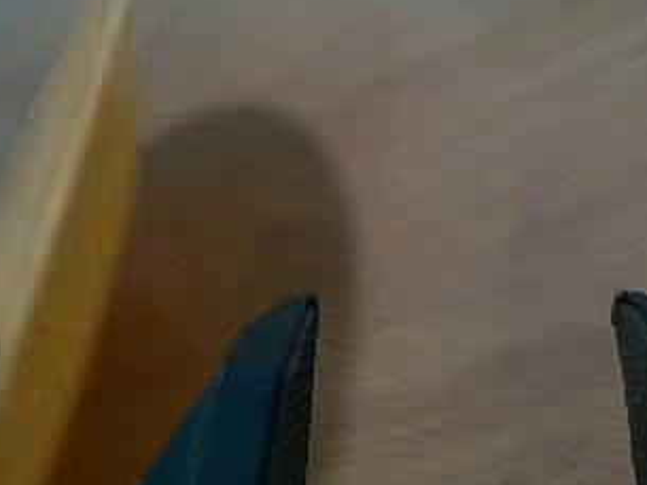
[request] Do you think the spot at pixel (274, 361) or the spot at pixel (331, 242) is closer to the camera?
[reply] The spot at pixel (274, 361).
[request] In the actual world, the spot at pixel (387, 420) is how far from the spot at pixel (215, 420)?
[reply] Straight line: 8.3 centimetres.
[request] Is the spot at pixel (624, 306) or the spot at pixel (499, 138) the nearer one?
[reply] It looks like the spot at pixel (624, 306) is nearer.
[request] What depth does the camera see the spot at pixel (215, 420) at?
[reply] That's 8.1 centimetres.
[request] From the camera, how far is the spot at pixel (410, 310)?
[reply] Somewhere near 16.9 centimetres.
